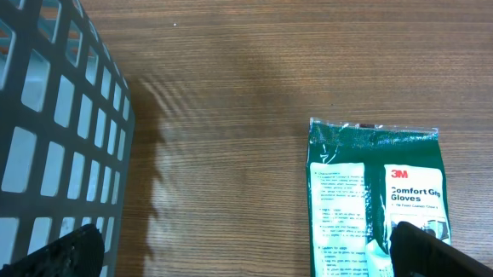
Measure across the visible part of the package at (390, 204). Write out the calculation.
Actual size ≈ 12.9 cm
Endpoints: (308, 206), (446, 204)
Apparent size = √((446 - 308)² + (206 - 204)²) = 138 px
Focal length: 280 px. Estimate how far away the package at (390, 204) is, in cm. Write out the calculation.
Distance = focal length × actual size / apparent size = 280 × 12.9 / 138 = 26.2 cm
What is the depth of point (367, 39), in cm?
32.1
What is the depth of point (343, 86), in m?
0.305
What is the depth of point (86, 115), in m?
0.175
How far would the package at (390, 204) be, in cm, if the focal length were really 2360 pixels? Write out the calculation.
Distance = focal length × actual size / apparent size = 2360 × 12.9 / 138 = 220.6 cm
